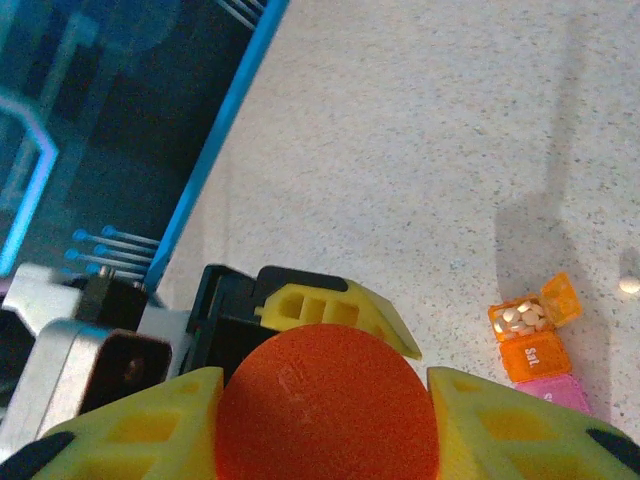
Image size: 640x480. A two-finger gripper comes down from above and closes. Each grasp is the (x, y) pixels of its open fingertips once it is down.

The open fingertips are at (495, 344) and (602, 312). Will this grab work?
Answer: Yes

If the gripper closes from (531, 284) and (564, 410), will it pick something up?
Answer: Yes

